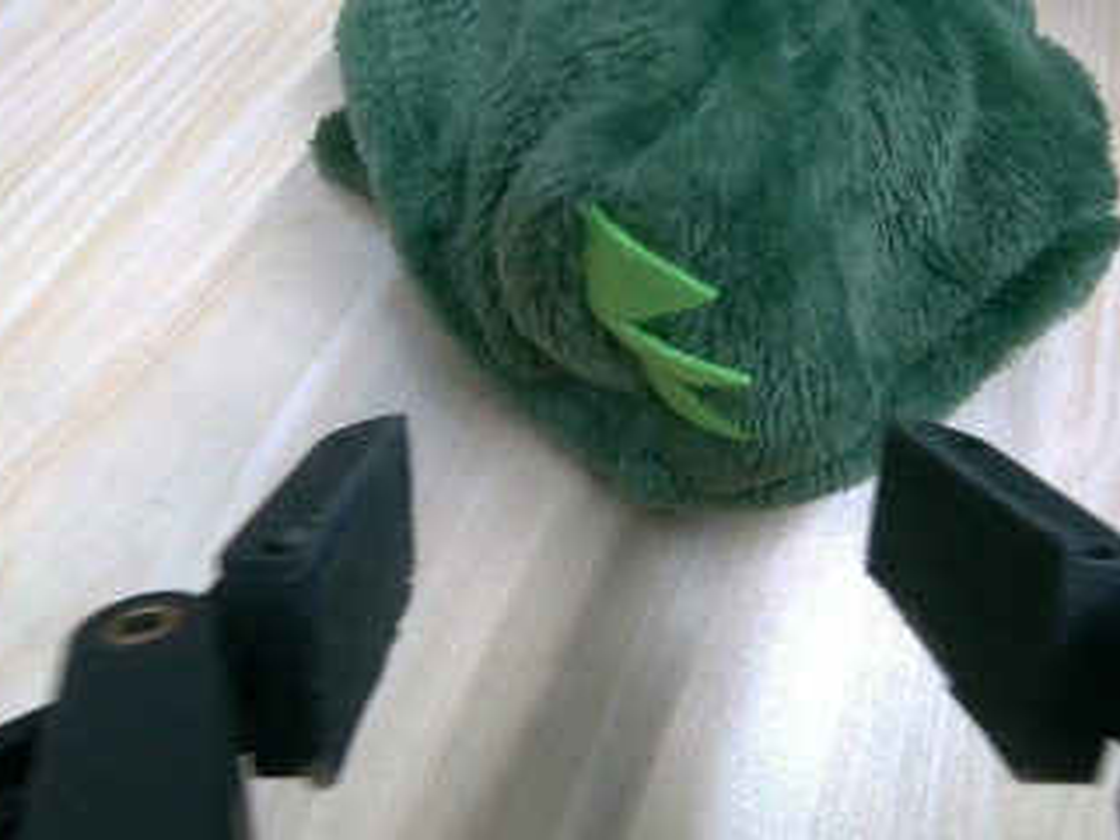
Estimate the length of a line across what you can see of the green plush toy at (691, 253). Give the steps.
Physical size ≈ 12.4 cm
Edge pixels: (400, 253), (1111, 253)
Size in pixels = 1111 - 400 = 711 px
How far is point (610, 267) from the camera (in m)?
0.115
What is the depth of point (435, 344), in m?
0.165
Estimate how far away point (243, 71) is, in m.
0.192
